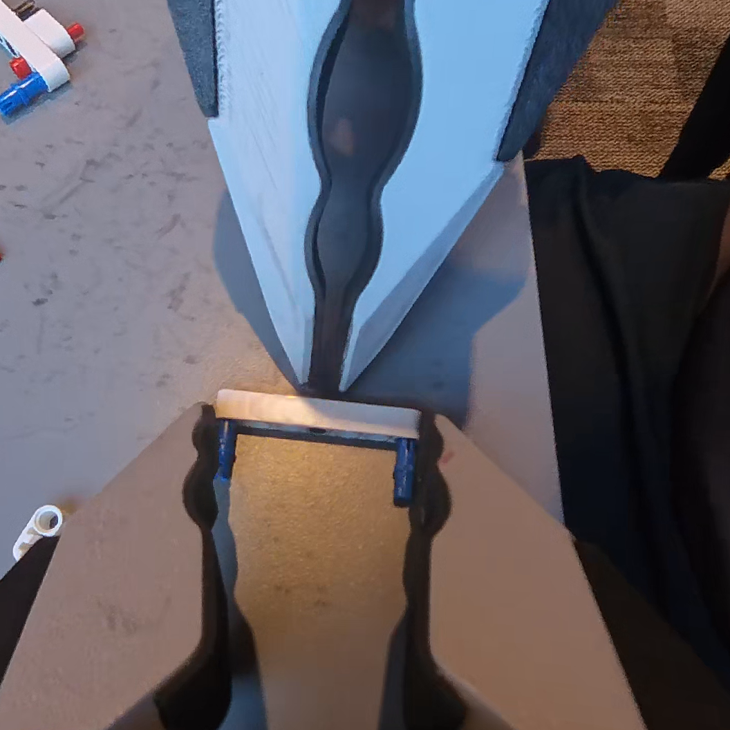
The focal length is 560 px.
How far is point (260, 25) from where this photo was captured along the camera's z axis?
0.120 meters

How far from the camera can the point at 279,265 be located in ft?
0.446

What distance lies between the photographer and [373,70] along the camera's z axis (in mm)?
205

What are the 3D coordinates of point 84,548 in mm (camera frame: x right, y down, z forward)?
(-45, 30, 82)

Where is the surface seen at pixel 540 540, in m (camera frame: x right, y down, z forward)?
(0.029, 0.030, 0.091)

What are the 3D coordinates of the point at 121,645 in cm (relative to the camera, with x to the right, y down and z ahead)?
(-3.2, 3.7, 6.6)

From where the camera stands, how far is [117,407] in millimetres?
149

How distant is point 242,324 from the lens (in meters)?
0.163

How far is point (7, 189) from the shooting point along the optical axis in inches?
6.84

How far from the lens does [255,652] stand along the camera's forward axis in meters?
0.126

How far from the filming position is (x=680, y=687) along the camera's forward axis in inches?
2.60

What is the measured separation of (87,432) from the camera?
0.476 ft
